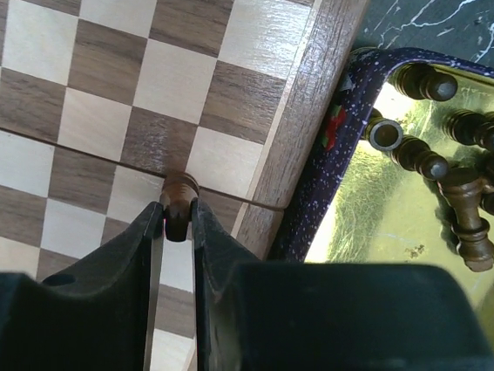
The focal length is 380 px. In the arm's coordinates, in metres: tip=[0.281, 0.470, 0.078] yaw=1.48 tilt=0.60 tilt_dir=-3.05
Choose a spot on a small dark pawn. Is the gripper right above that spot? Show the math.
Small dark pawn: pixel (422, 83)
Where the gripper would land: (175, 210)
Offset right in the picture ≈ 0.101 m
Offset up in the picture ≈ 0.047 m
Picture right, in the arm's axes = (cos(yaw), sin(yaw)) = (cos(1.48), sin(1.48)) = (0.091, 0.996)
Picture up, in the arm's axes = (-sin(yaw), cos(yaw)) = (-0.996, 0.091)
Move = offset right × picture right + offset up × picture up = 0.101 × (0.091, 0.996) + 0.047 × (-0.996, 0.091) = (-0.038, 0.105) m
Goal = tip + move = (0.281, 0.470) + (-0.038, 0.105) = (0.243, 0.575) m
Distance to move = √((-0.038)² + 0.105²) = 0.112 m
Lined up (within 0.02 m)? 0.112 ≥ 0.02, so no
